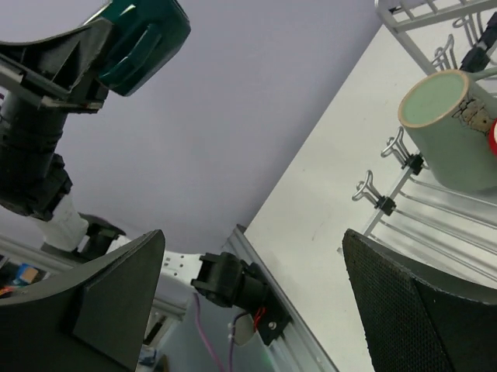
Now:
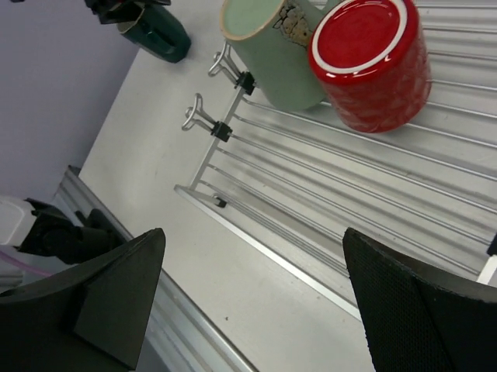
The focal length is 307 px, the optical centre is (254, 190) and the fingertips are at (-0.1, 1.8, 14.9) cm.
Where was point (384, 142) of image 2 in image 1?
out of view
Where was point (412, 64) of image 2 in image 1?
out of view
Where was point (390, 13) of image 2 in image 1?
out of view
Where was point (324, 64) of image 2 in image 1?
out of view
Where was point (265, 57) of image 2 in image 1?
[441, 142]
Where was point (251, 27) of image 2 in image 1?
[429, 117]
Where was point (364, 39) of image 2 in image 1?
out of view
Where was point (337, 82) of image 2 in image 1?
out of view
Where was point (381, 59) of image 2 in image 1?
out of view
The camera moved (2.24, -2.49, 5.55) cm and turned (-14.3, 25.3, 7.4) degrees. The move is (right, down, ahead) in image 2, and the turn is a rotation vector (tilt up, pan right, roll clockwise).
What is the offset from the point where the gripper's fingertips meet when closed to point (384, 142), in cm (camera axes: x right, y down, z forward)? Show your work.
Match in image 1: out of view, so can't triangulate
Estimated depth ~ 32.3 cm
Right of the camera = (x - centre x) * depth / focal length = (384 - 254) * 32.3 / 307 = 13.7 cm
Down from the camera = (y - centre y) * depth / focal length = (142 - 190) * 32.3 / 307 = -5.1 cm
Offset = (right, down, depth) - fingertips = (13.7, -5.1, 32.3) - (-0.1, 1.8, 14.9) = (13.8, -6.9, 17.4) cm
If I closed now, would that point be between the fingertips? no
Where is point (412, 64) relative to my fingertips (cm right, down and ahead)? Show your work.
Match in image 1: out of view, so can't triangulate
Estimated depth ~ 21.7 cm
Right of the camera ~ 11.3 cm
Down from the camera ~ -9.1 cm
Offset = (right, down, depth) - fingertips = (11.3, -9.1, 21.7) - (-0.1, 1.8, 14.9) = (11.4, -10.9, 6.8) cm
If I closed now, would that point be between the fingertips? no
